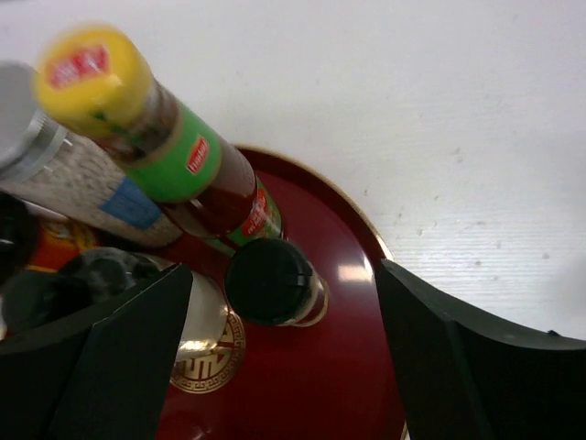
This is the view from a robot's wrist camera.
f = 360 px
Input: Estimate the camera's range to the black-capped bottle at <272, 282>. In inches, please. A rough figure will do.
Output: 6 in.
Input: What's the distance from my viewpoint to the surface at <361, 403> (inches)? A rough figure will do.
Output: 9 in.
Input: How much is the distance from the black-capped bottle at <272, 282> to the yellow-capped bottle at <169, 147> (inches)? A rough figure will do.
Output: 3 in.
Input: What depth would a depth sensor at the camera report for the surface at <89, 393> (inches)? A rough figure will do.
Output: 3 in.
